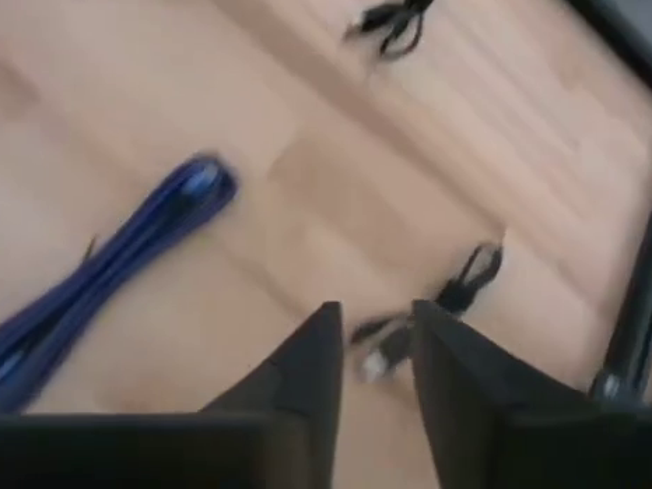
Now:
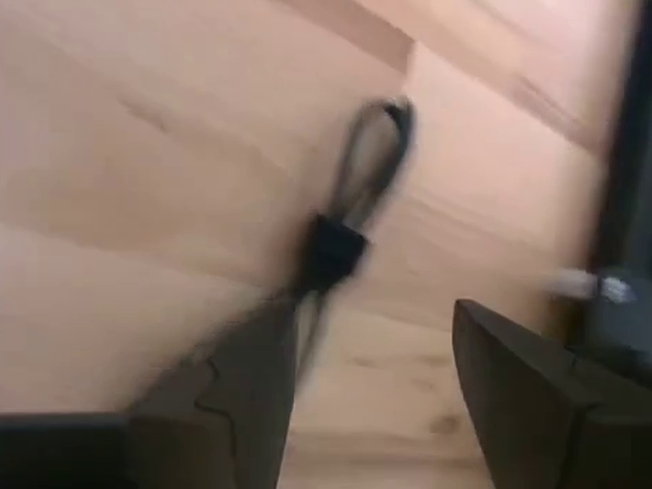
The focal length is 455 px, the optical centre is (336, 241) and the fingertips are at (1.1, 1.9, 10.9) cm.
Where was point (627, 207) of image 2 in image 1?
[626, 352]
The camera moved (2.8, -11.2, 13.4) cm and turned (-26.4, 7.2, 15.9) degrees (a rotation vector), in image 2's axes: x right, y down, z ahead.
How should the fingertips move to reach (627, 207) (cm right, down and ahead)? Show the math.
Match in image 1: (626, 352)
Lens distortion: small
Without the rotation = (626, 352) rotated by (26.4, -7.2, -15.9) degrees = (549, 67)
Parallax in y = 67 - 207 = -140 px
Pixels from centre = 67 - 241 = -174 px
Depth = (focal length * move down - pixels from centre * move ahead) / parallax = (455 * (-11.2) - (-174) * 13.4) / (-140) = (-5096 - (-2331.6)) / (-140) = -2764.4 / (-140) = 19.7 cm
Right of the camera = (x - centre x) * depth / focal length = (627 - 336) * 19.7 / 455 = 12.6 cm
Down from the camera = (y - centre y) * depth / focal length = (207 - 241) * 19.7 / 455 = -1.5 cm
From the fingertips = (right, down, depth) - fingertips = (12.6, -1.5, 19.7) - (1.1, 1.9, 10.9) = (11.5, -3.4, 8.8) cm
Between the fingers? no
